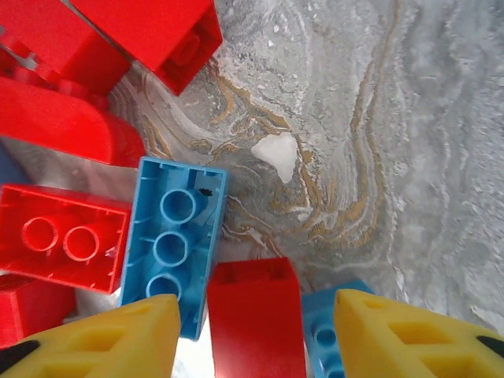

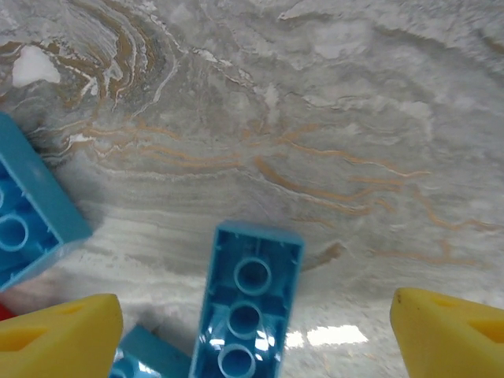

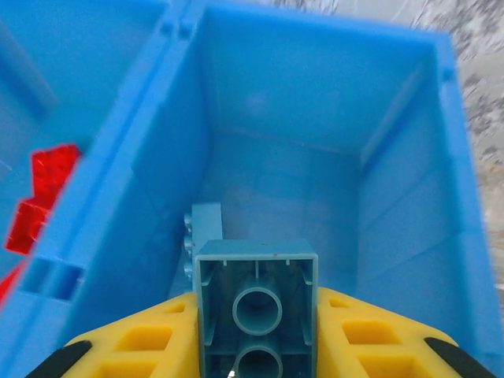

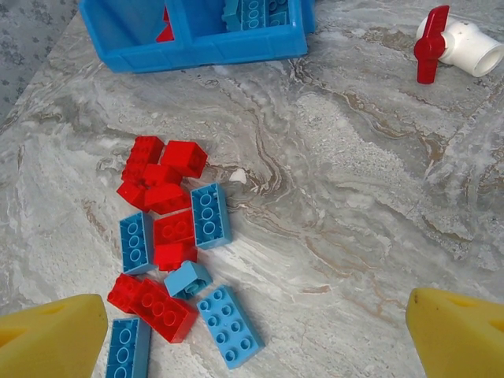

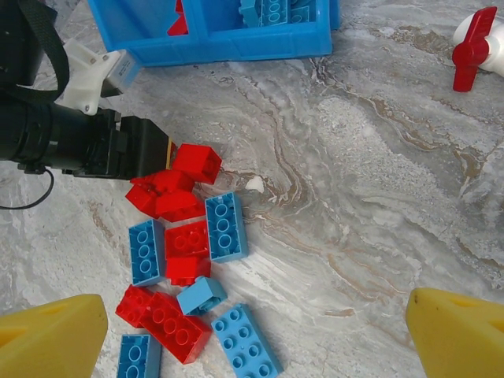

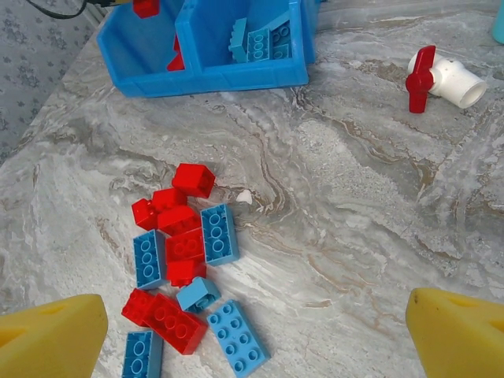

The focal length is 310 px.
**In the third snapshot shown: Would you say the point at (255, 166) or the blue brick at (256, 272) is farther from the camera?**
The point at (255, 166).

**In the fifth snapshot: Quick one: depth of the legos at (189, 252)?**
Roughly 302 millimeters.

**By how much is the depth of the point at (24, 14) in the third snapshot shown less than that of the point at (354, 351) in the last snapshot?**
69 millimeters.

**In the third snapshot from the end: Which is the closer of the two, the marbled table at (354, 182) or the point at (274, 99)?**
The marbled table at (354, 182).

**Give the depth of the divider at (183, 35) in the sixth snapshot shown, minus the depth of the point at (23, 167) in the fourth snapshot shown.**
-99 millimeters.

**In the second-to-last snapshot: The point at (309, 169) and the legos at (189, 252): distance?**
Roughly 146 millimeters.

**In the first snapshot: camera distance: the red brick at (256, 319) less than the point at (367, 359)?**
No.

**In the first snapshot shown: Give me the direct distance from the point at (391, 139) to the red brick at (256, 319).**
Roughly 93 millimeters.

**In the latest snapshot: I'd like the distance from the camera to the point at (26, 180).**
Roughly 540 millimeters.

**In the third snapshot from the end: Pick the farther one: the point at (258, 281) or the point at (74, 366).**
The point at (258, 281).

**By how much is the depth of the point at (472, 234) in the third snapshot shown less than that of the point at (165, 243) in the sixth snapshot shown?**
235 millimeters.

